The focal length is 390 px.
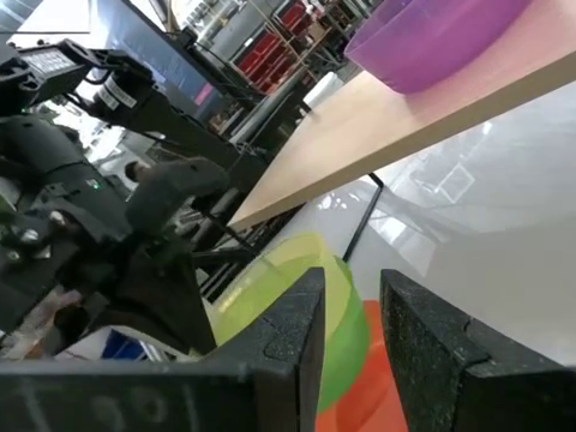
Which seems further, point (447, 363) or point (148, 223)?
point (148, 223)

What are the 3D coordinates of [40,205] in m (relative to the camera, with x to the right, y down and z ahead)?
(-0.144, -0.006, 0.244)

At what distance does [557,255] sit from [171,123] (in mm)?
526

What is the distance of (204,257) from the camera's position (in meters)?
0.786

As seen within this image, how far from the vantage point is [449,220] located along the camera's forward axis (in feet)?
1.209

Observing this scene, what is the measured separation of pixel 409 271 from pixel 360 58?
209mm

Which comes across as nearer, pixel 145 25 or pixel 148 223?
pixel 148 223

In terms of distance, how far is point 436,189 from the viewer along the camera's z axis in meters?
0.423

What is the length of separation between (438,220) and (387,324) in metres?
0.313

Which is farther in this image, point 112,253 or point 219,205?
point 219,205

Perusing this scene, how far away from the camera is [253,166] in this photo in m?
0.739

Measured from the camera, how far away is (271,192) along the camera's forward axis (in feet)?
1.180

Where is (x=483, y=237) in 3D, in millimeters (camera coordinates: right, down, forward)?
(163, 18, 317)

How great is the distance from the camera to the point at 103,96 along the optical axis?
525 millimetres

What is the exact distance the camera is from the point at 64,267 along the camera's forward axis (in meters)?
0.236

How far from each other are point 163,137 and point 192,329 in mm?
417

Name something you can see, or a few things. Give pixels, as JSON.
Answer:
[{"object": "red-orange bowl", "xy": [379, 359]}]

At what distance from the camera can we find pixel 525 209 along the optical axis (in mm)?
300
